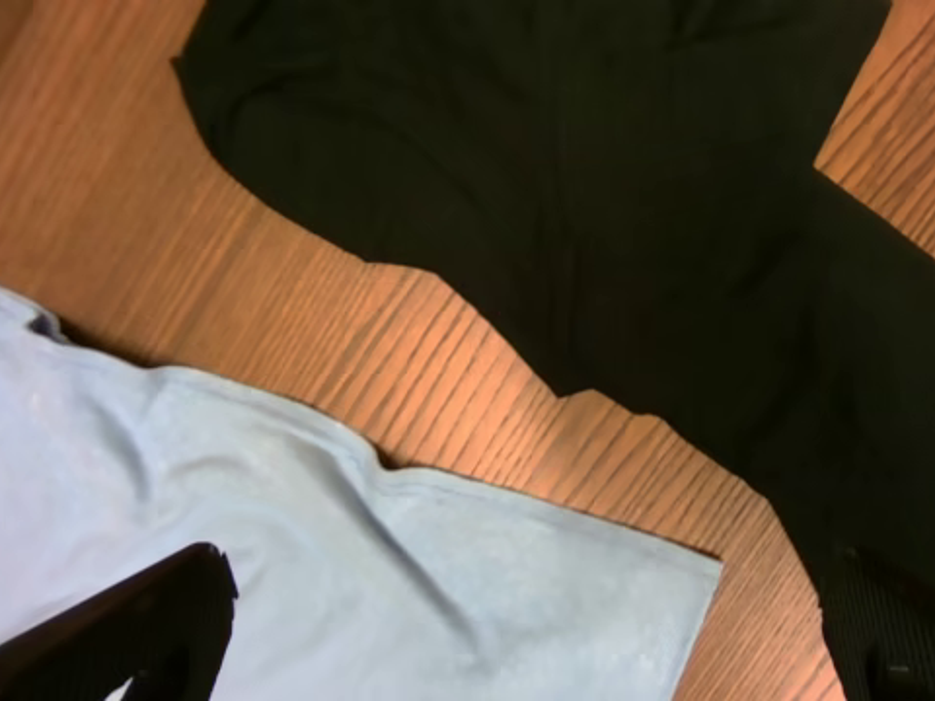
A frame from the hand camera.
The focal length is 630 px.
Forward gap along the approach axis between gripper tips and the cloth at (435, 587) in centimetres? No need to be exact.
18cm.
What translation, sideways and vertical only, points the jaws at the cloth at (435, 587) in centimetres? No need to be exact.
Left: 5cm, then down: 18cm.
